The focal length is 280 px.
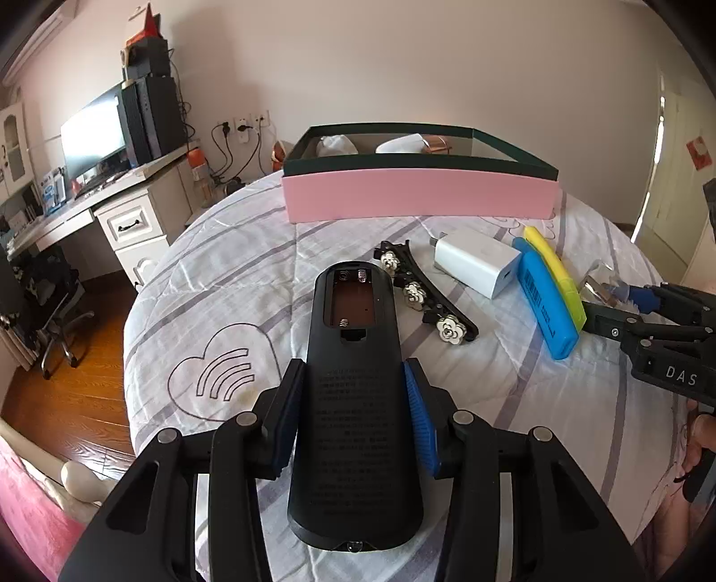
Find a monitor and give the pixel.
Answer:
[94, 134]

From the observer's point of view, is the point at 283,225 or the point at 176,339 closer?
the point at 176,339

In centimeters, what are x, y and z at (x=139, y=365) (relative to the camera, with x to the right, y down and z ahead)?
(-12.9, 4.3, 12.7)

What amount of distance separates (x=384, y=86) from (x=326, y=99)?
28.4 centimetres

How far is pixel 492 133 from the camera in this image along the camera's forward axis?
1.198 m

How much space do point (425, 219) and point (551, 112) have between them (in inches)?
70.11

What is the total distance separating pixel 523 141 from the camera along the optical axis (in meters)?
1.225

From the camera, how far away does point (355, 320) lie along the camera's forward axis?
128mm

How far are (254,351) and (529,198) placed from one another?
0.280 metres

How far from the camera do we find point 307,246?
0.687 feet

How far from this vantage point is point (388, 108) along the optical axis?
1098 mm

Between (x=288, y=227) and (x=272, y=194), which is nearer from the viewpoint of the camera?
(x=288, y=227)

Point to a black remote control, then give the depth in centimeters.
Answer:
(358,448), 8.0 centimeters

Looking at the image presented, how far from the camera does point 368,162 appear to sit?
21.2cm

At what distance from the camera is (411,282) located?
0.152m

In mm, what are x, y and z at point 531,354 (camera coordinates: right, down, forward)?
(96, 32, 122)

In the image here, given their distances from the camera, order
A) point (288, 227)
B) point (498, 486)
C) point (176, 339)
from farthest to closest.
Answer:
1. point (288, 227)
2. point (176, 339)
3. point (498, 486)

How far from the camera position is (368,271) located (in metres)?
0.153

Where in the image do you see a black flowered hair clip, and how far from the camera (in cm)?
(425, 291), 14.5 cm
